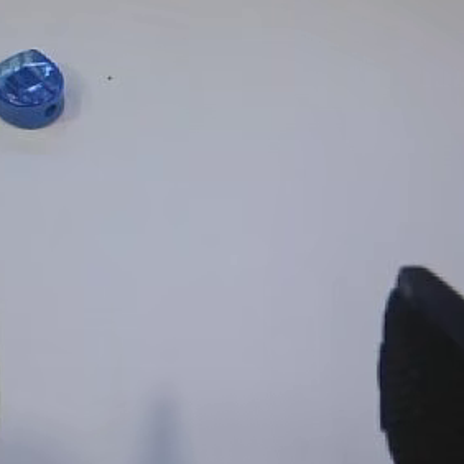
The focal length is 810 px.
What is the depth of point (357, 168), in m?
0.41
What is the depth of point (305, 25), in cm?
47.4
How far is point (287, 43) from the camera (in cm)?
46.3
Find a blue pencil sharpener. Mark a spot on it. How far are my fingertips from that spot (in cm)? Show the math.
Where the fingertips would meet: pixel (185, 292), depth: about 12.1 cm
Blue pencil sharpener: pixel (22, 88), depth: about 40.6 cm
Forward = object depth - fingertip depth = 40.6 - 12.1 = 28.5 cm
Right of the fingertips: about -8.5 cm
Down from the fingertips: about -4.3 cm
Total distance = sqrt(forward^2 + right^2 + down^2) = sqrt(28.5^2 + (-8.5)^2 + (-4.3)^2) = 30.0 cm
